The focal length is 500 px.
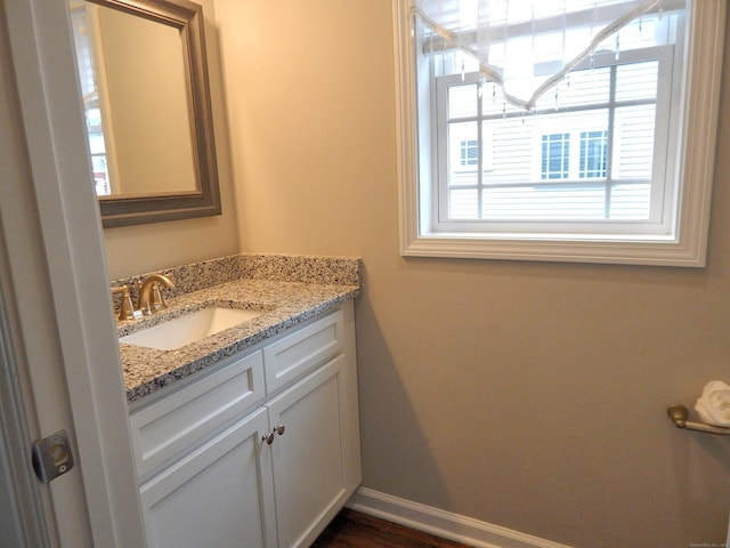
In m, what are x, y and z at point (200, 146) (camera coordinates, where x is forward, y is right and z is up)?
(1.79, -0.59, 0.46)

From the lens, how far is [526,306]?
1546 millimetres

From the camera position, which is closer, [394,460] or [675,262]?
[675,262]

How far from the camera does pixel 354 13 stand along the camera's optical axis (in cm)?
161

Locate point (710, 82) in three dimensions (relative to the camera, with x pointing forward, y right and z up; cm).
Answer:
(121, 84, 47)

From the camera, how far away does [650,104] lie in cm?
140

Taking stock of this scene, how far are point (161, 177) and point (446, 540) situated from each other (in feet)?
5.34

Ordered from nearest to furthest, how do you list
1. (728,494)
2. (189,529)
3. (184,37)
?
(189,529)
(728,494)
(184,37)

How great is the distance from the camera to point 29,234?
1.77ft

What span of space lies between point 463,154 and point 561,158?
31 centimetres

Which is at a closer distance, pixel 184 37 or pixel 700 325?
pixel 700 325

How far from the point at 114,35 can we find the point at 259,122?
1.71 ft

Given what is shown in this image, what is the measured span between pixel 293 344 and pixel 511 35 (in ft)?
3.61

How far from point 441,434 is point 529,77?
3.95 feet

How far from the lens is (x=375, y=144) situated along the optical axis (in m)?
1.66

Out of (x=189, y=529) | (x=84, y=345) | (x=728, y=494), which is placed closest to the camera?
(x=84, y=345)

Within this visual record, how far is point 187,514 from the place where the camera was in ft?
3.83

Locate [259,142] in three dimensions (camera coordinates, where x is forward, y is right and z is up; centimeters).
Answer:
(186, -39, 49)

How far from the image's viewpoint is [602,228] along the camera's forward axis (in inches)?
59.4

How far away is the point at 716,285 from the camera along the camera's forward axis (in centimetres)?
130

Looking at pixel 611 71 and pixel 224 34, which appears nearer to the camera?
pixel 611 71

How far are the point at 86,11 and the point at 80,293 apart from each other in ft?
4.13

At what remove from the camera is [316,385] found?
1614 millimetres
